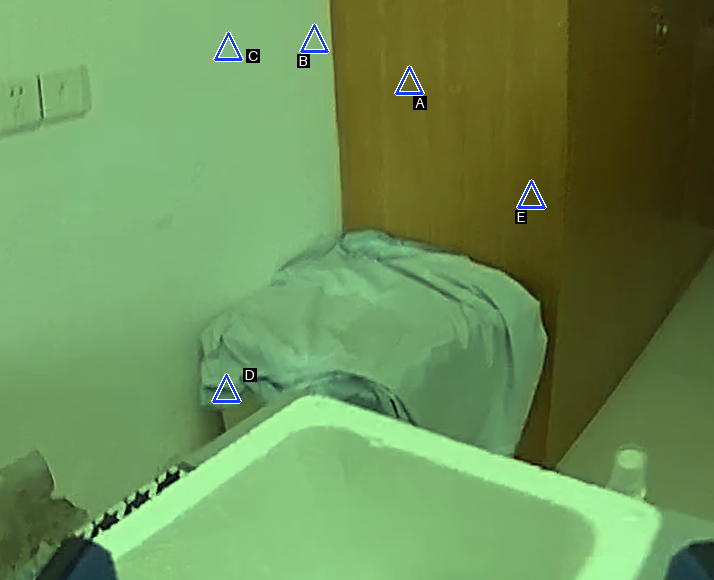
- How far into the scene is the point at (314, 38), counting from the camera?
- 1.50 metres.
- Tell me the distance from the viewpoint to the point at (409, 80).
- 1.46 metres.
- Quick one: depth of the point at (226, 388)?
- 1.31 metres.
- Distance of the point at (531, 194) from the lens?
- 1.38 metres.
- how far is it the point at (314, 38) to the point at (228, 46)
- 0.25 metres.
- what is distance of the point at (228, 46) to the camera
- 1.32 metres.
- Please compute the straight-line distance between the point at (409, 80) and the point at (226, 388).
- 0.77 metres.
